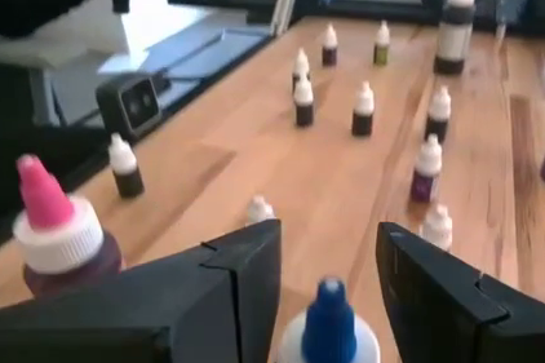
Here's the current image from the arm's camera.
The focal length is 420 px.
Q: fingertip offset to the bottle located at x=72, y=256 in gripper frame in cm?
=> left: 9.7 cm, then down: 3.3 cm, then forward: 4.3 cm
